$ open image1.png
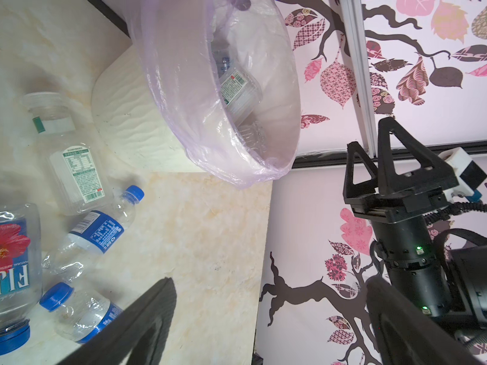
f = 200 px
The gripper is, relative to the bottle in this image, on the right.
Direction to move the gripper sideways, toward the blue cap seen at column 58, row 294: left.
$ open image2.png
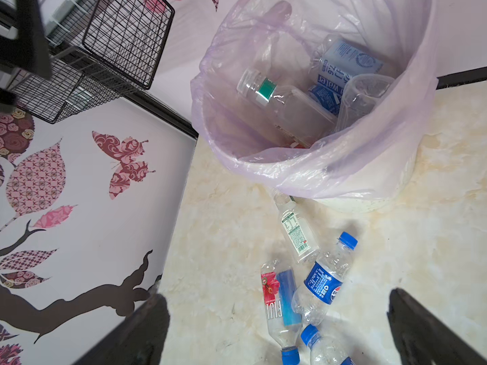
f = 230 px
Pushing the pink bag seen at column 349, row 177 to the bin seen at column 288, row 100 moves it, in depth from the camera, farther
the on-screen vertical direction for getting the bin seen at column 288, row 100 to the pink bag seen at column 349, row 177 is down
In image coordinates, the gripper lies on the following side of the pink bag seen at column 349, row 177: left.
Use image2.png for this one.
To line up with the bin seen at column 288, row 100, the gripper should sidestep right.
